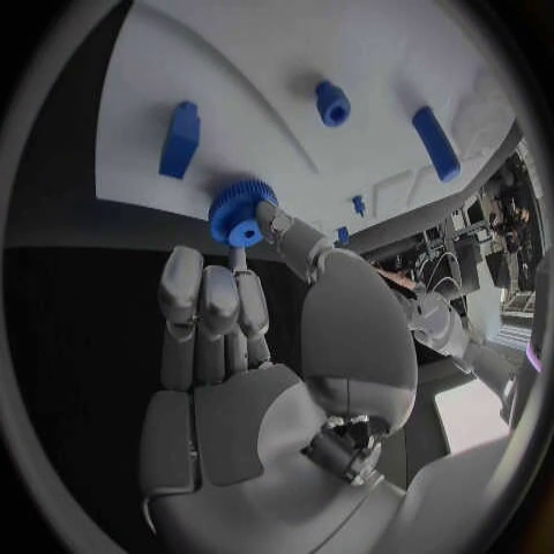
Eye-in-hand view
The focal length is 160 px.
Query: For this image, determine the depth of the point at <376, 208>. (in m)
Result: Looking through the camera, the point at <376, 208> is about 0.196 m away.
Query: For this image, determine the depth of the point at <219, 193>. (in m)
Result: Looking through the camera, the point at <219, 193> is about 0.121 m away.
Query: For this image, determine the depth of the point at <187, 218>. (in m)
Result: Looking through the camera, the point at <187, 218> is about 0.146 m away.
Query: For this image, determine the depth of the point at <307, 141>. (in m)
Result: Looking through the camera, the point at <307, 141> is about 0.079 m away.
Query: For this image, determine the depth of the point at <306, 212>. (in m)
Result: Looking through the camera, the point at <306, 212> is about 0.193 m away.
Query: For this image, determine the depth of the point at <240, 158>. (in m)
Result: Looking through the camera, the point at <240, 158> is about 0.095 m away.
